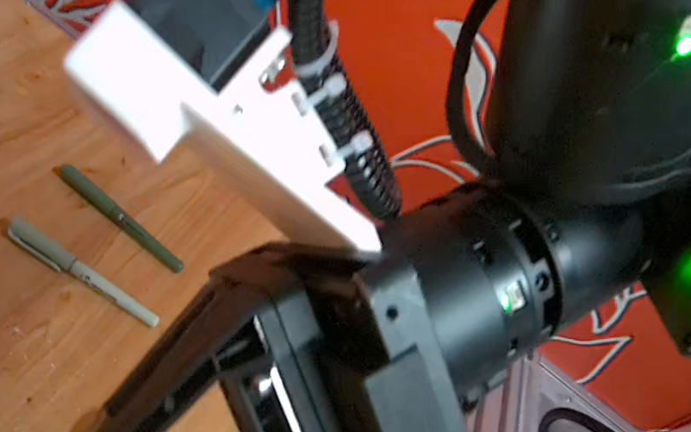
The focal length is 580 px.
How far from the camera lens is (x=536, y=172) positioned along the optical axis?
6.63 inches

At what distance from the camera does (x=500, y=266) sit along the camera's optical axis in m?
0.171

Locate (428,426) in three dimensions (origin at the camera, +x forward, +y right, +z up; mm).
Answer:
(131, 19, -45)

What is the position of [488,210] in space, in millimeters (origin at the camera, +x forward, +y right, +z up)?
(181, 42, 1)

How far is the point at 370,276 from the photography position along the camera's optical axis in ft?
0.419

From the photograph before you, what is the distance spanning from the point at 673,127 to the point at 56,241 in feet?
1.489

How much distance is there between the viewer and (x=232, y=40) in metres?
0.146

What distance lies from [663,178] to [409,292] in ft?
0.260

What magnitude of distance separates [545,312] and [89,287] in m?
0.386

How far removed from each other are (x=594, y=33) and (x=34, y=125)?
21.06 inches

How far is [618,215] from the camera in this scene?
0.623 feet

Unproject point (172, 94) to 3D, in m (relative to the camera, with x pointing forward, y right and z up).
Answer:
(0.140, -0.042, 0.027)

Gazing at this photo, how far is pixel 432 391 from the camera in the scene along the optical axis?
13.1cm

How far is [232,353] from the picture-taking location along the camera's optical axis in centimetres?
14.2

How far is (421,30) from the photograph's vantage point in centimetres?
62.8

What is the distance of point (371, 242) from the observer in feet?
0.499
